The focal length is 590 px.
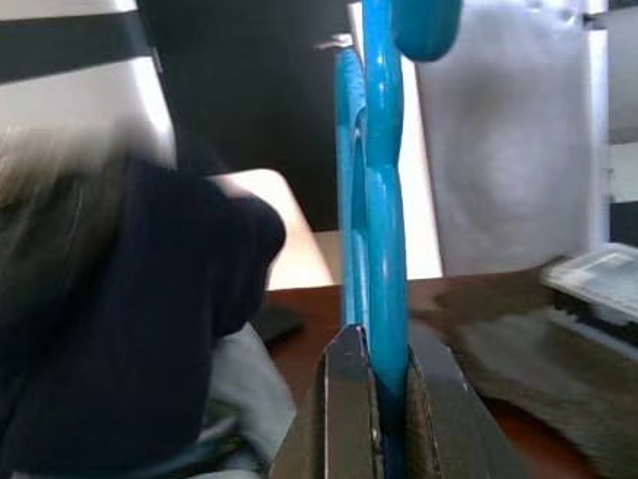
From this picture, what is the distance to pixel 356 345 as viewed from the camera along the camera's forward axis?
0.302ft

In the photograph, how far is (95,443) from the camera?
213 mm

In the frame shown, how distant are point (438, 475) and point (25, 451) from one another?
0.179 m

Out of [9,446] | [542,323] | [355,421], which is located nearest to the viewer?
[355,421]

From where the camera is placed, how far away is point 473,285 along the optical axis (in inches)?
23.45

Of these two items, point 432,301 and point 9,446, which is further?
point 432,301

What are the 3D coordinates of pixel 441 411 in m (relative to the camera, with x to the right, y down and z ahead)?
(0.016, 0.023, 0.077)

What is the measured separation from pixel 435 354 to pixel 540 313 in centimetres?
46.7

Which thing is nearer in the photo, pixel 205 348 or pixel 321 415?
pixel 321 415

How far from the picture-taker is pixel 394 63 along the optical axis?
9.1 cm

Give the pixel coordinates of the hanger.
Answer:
[381,215]

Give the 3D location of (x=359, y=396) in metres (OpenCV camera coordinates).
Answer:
(0.006, 0.022, 0.080)

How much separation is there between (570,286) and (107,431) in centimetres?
38.3

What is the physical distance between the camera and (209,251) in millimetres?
222

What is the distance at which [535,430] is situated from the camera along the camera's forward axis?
1.348 ft

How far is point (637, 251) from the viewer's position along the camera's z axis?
490mm

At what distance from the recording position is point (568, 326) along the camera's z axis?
0.483 meters
